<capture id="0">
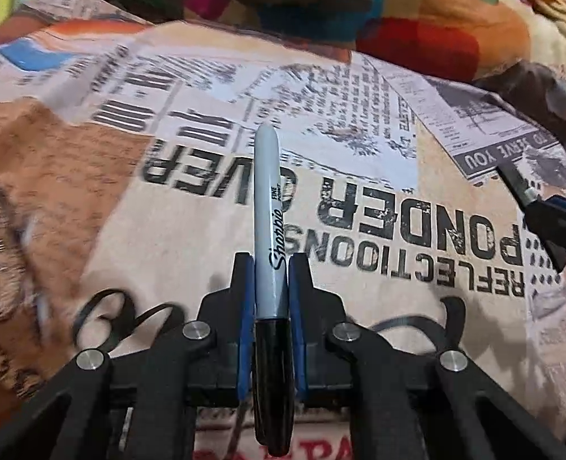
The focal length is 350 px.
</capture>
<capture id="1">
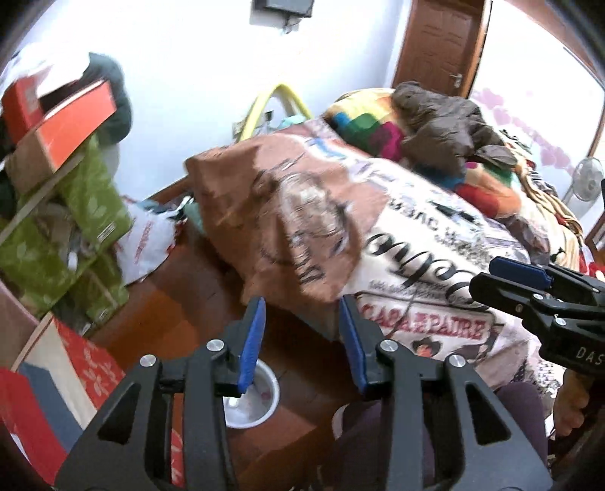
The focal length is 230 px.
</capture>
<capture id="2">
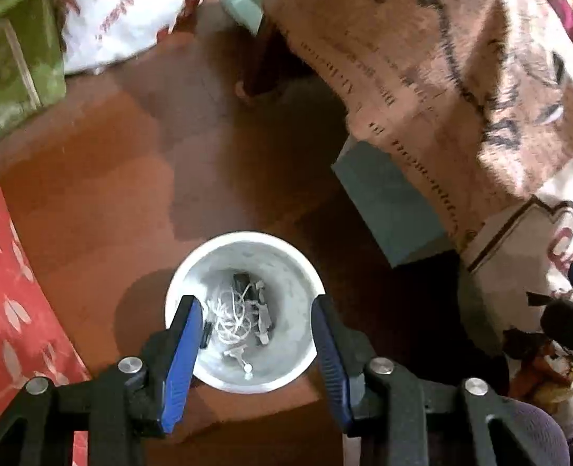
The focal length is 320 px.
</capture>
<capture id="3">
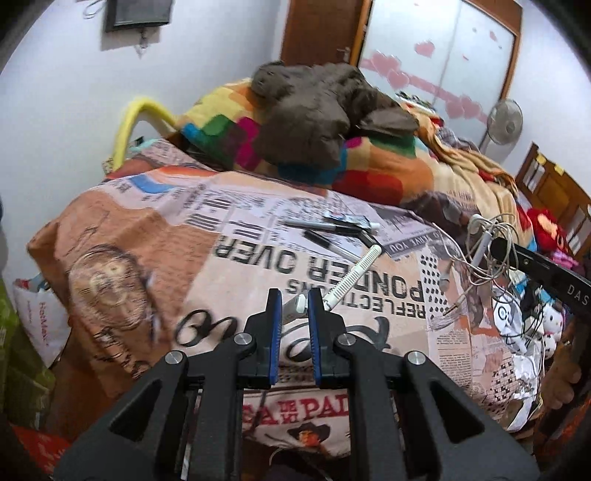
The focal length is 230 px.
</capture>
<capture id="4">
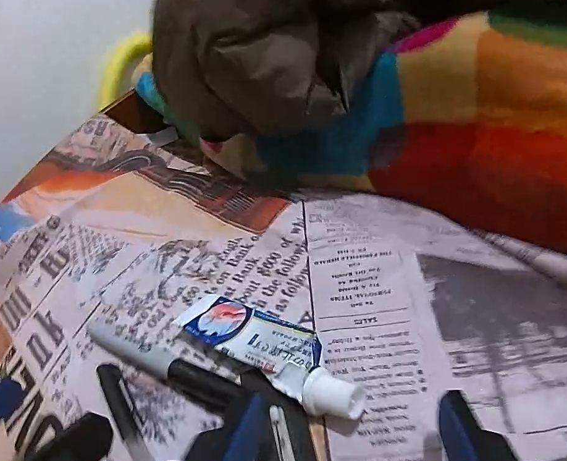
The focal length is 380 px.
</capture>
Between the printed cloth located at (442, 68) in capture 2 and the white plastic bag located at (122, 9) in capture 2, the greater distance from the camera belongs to the white plastic bag.
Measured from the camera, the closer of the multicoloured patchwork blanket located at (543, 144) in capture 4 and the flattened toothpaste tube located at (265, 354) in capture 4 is the flattened toothpaste tube.
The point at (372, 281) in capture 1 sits 376 mm from the camera.
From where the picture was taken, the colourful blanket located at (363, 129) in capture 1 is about 767 mm away.
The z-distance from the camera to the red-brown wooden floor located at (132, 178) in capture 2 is 528 mm.
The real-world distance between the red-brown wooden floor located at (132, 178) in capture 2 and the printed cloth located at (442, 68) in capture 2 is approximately 512 mm.
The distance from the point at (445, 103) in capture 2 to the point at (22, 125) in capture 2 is 733 mm.
